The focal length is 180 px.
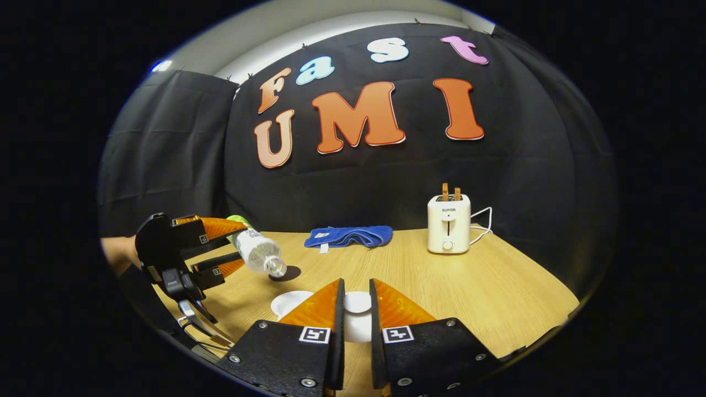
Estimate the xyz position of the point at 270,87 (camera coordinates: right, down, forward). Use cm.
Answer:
(-51.4, -79.8, 76.3)

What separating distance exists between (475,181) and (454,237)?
0.28 m

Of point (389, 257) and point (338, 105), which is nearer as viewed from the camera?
point (389, 257)

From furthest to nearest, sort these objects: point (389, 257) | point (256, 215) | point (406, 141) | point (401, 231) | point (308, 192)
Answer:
point (256, 215)
point (308, 192)
point (401, 231)
point (406, 141)
point (389, 257)

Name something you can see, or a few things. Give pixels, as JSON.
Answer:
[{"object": "lid", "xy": [358, 302]}, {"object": "table", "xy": [497, 286]}]

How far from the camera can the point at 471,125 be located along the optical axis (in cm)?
44.4

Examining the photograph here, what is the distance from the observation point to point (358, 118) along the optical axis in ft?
1.98

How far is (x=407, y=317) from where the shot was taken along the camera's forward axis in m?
0.08

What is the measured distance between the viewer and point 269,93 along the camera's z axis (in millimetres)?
764

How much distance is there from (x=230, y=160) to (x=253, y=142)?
0.27 metres

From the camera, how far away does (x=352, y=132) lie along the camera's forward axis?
62.5 cm

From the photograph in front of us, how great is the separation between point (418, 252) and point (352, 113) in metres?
0.61

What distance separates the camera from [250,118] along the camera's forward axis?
839mm

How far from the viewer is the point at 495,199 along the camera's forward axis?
0.47m

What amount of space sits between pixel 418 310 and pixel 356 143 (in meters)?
0.64

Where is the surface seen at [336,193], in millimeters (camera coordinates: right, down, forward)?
(-72, -42, 703)

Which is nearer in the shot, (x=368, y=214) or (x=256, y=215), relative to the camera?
(x=368, y=214)

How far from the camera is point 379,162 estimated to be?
61.7 cm
